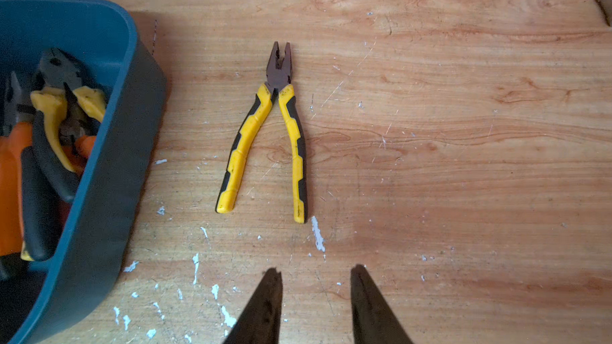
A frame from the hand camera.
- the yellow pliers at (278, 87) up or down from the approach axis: Up.
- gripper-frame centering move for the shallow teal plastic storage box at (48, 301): Left 15cm; down 4cm.
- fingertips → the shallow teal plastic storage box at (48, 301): 16cm.
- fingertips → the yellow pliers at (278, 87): 17cm.
